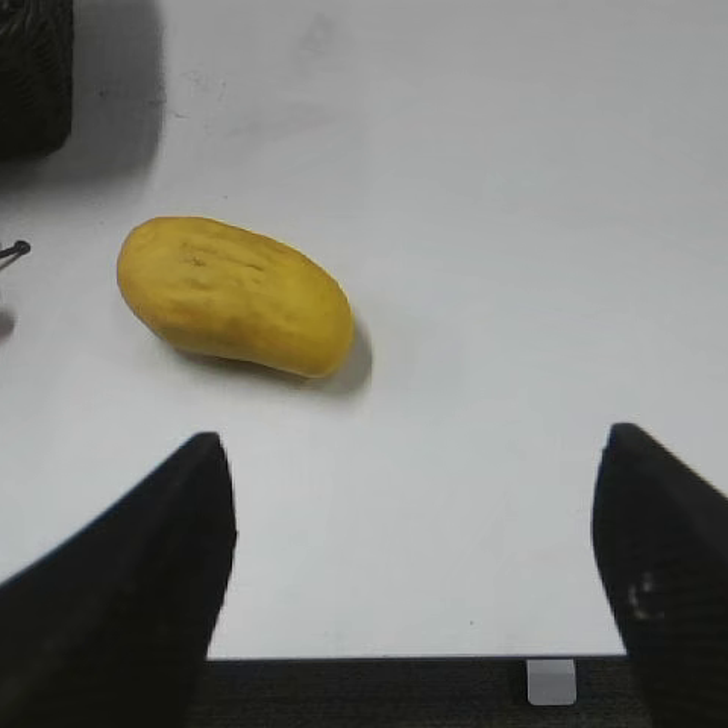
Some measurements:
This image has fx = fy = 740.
The true width of the mango near <232, 296> is two inches.
In this image, the depth of the mango near <232, 296> is roughly twelve inches.
At its longest, the mango near <232, 296> measures roughly four inches.
